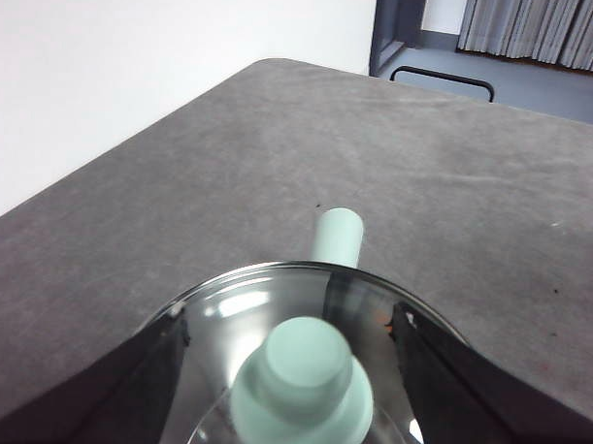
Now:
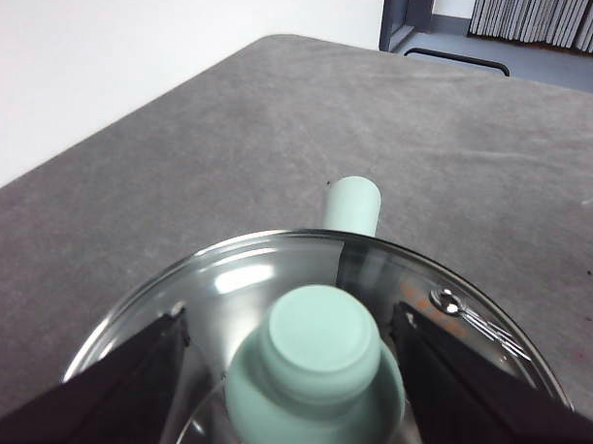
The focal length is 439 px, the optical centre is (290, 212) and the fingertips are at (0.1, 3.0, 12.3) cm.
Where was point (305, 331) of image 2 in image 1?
[296, 356]
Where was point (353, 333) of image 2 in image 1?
[332, 356]
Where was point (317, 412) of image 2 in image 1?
[306, 419]
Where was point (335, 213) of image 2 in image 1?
[322, 244]
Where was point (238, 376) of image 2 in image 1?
[238, 391]
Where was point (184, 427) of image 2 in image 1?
[192, 434]
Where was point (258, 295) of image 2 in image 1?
[255, 317]
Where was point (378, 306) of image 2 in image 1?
[358, 329]
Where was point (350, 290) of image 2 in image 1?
[334, 317]
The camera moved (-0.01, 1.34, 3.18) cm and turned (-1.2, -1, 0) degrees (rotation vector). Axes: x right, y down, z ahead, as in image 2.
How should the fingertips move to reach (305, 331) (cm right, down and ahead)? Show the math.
Match in image 1: (296, 356)
Lens distortion: small
Without the rotation = (296, 356) rotated by (1.2, 1, 0) degrees = (304, 346)
Parallax in y = 346 - 331 = 15 px
Pixels from centre = 346 - 212 = 134 px
Depth = (focal length * move down - pixels from centre * move ahead) / parallax = (439 * 1.34 - 134 * 3.18) / 15 = (588.26 - 426.12) / 15 = 162.14 / 15 = 10.8 cm
Right of the camera = (x - centre x) * depth / focal length = (305 - 290) * 10.8 / 439 = 0.4 cm
Down from the camera = (y - centre y) * depth / focal length = (331 - 212) * 10.8 / 439 = 2.9 cm
Offset = (right, down, depth) - fingertips = (0.4, 2.9, 10.8) - (0.1, 3.0, 12.3) = (0.3, -0.1, -1.5) cm
Between the fingers? yes
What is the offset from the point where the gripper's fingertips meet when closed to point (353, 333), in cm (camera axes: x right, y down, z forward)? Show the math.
Match in image 1: (332, 356)
Lens distortion: small
Without the rotation = (332, 356) rotated by (1.2, 1, 0) degrees = (339, 346)
Parallax in x = 339 - 353 = -14 px
Pixels from centre = 339 - 290 = 49 px
Depth = (focal length * move right - pixels from centre * move ahead) / parallax = (439 * (-0.01) - 49 * 3.18) / (-14) = (-4.39 - 155.82) / (-14) = -160.21 / (-14) = 11.4 cm
Right of the camera = (x - centre x) * depth / focal length = (353 - 290) * 11.4 / 439 = 1.6 cm
Down from the camera = (y - centre y) * depth / focal length = (333 - 212) * 11.4 / 439 = 3.1 cm
Offset = (right, down, depth) - fingertips = (1.6, 3.1, 11.4) - (0.1, 3.0, 12.3) = (1.5, 0.1, -0.9) cm
Between the fingers? yes
